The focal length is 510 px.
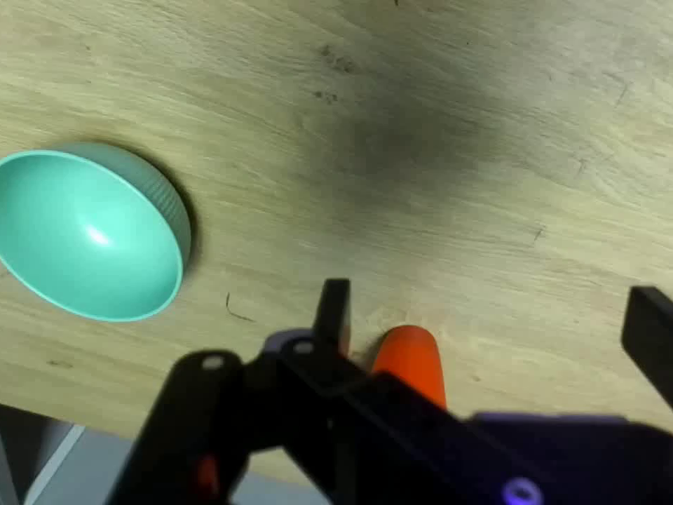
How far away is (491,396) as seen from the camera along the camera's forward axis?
0.52m

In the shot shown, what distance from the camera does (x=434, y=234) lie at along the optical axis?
0.42 m

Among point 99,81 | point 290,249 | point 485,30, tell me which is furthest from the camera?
point 290,249

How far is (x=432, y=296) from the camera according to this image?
1.487ft

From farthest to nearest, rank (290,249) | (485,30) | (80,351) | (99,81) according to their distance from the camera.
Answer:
(80,351) → (290,249) → (99,81) → (485,30)

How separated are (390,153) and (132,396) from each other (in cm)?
43.3

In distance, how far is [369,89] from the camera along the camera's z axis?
35.8cm

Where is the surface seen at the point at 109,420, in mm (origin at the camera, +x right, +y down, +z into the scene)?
(-274, 204, 651)

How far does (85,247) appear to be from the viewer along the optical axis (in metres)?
0.46

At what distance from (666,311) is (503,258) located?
29.0 cm

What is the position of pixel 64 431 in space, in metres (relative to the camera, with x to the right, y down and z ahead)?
(-0.426, 0.282, 0.853)

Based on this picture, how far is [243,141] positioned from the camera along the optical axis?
0.40 meters

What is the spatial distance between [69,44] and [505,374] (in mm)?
457

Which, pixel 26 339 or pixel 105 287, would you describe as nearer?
pixel 105 287

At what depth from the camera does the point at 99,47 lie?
0.38 meters

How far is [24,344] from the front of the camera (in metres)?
0.59

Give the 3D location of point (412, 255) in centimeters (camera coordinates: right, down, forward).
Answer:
(6.5, 0.3, 43.2)

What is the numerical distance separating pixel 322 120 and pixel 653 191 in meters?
0.25

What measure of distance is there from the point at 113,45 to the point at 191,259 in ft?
0.60

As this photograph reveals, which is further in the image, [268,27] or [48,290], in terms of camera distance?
[48,290]

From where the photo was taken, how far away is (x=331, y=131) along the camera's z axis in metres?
0.38

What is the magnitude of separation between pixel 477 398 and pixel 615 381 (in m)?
0.13

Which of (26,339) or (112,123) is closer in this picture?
(112,123)
